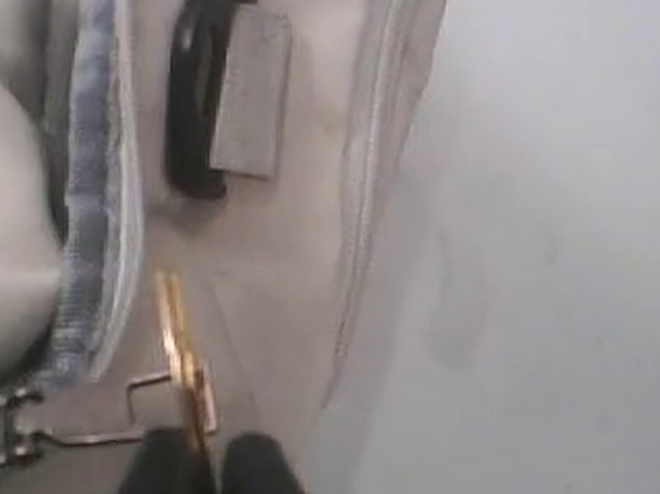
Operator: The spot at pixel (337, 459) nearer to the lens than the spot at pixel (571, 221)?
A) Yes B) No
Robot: A
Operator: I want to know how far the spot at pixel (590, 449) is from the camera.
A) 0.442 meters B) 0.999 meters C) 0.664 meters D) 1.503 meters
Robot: A
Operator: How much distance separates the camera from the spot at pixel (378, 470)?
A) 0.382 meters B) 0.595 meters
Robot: A
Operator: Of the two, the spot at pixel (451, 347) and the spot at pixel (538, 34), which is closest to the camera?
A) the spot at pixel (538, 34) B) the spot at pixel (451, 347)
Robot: B
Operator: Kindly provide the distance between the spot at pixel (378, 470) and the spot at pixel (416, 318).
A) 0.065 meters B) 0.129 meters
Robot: A
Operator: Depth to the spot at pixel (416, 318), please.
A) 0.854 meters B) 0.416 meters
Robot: B
